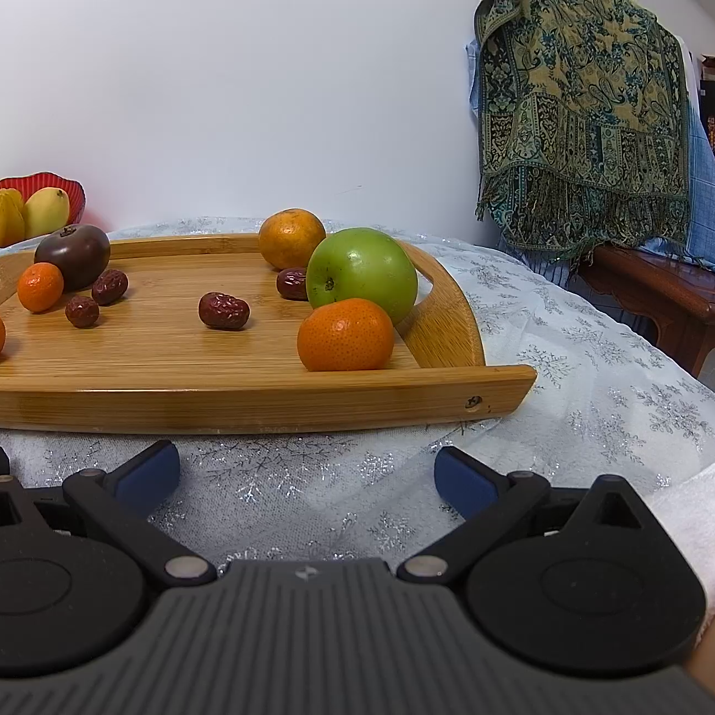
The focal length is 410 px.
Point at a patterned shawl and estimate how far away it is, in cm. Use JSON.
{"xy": [583, 83], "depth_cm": 51.1}
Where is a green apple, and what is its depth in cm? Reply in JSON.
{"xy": [357, 262], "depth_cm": 19.4}
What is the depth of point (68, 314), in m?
0.221
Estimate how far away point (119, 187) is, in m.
0.634
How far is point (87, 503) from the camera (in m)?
0.072
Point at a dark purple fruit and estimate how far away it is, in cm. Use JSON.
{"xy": [223, 311], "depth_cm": 21.9}
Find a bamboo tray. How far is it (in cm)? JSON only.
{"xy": [176, 361], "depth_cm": 19.7}
